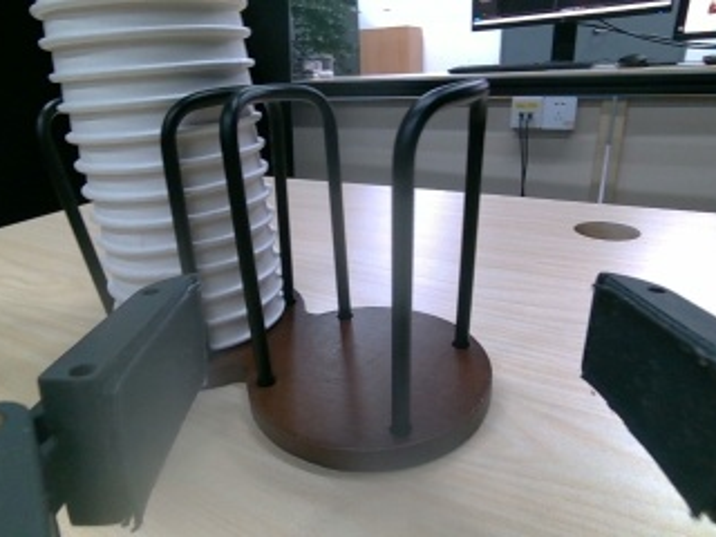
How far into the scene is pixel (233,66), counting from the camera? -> 20.3 centimeters
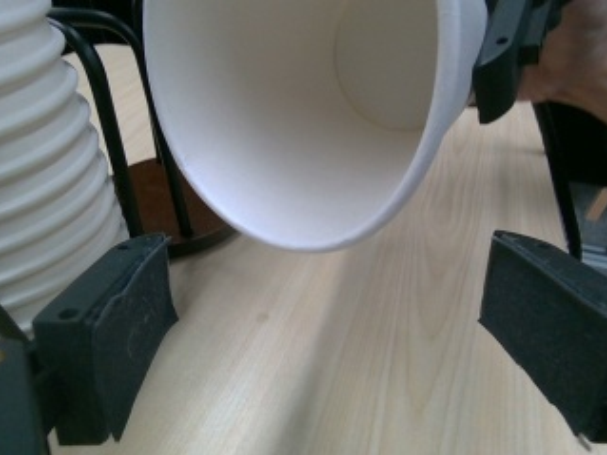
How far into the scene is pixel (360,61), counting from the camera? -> 15.7 centimeters
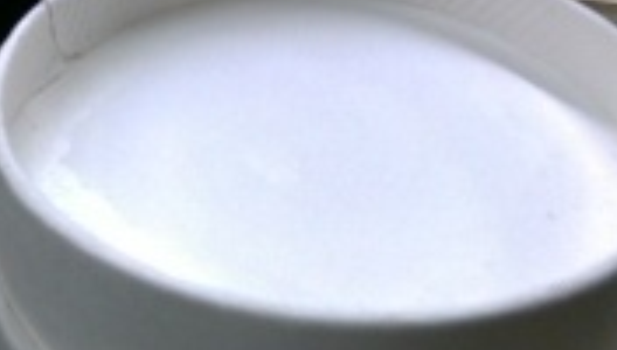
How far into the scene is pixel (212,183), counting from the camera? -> 7.6 centimeters
